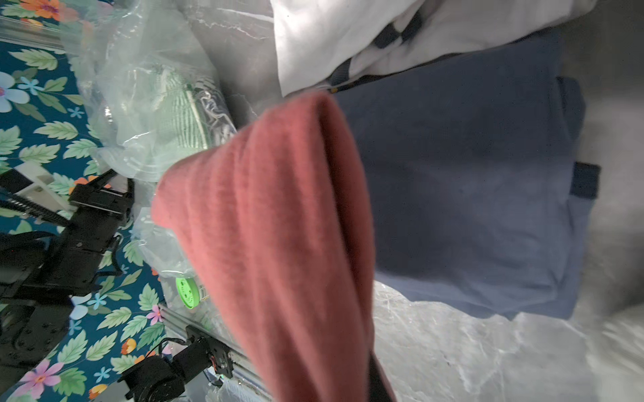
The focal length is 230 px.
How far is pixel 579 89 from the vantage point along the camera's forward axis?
0.129 m

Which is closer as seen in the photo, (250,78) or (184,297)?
(250,78)

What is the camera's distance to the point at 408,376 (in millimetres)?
242

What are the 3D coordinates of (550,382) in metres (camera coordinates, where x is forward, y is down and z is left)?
(0.171, 0.132, -0.168)

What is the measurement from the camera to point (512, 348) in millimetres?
182

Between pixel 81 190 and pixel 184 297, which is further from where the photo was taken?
pixel 184 297

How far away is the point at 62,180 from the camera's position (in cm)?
60.9

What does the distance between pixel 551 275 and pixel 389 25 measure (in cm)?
19.7

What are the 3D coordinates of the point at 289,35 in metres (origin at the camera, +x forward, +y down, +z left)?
(0.230, -0.154, 0.040)

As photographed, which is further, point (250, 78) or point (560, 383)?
point (250, 78)

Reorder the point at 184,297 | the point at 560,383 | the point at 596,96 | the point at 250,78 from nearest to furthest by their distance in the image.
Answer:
1. the point at 596,96
2. the point at 560,383
3. the point at 250,78
4. the point at 184,297

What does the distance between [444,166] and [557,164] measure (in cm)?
5.8

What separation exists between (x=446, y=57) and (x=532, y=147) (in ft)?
0.276

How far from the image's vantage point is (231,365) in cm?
47.6

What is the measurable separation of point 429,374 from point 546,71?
256mm

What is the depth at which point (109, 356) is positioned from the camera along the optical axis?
64.3 centimetres

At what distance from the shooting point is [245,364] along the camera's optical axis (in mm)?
447

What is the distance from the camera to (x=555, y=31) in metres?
0.133

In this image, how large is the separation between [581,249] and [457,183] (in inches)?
2.95

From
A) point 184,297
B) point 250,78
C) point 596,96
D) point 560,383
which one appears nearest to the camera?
point 596,96

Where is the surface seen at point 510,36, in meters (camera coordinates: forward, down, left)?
(0.145, -0.097, -0.117)

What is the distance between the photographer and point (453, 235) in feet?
0.540

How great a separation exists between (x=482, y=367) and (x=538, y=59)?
225mm
